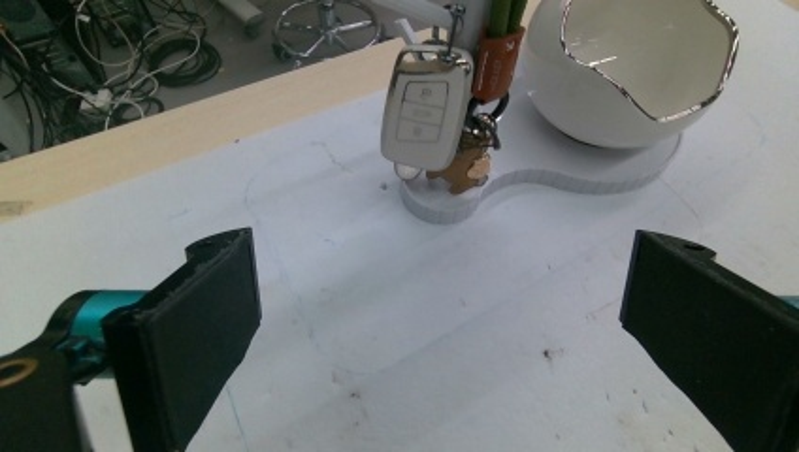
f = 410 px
Measure the width of the white key fob from the image.
(a) 6.5 cm (b) 3.9 cm
b

Okay, and how long is the white key fob?
(a) 6.5 cm (b) 13.0 cm
a

